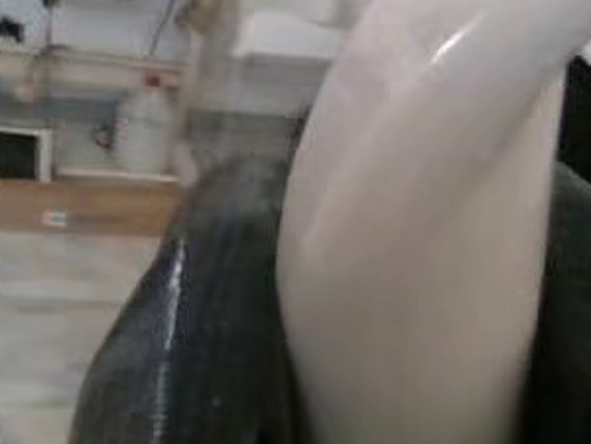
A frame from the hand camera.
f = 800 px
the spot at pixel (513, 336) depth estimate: 0.062 meters.
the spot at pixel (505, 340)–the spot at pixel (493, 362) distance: 0.002 meters.
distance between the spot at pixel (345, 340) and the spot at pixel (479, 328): 0.010 meters.
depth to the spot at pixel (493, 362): 0.062 meters.
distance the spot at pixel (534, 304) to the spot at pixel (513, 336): 0.003 meters.
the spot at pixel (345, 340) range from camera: 0.063 meters.
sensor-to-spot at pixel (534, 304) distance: 0.063 meters.
